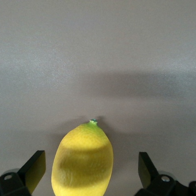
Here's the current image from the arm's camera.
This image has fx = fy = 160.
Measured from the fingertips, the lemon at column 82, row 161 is 0.9 in away.
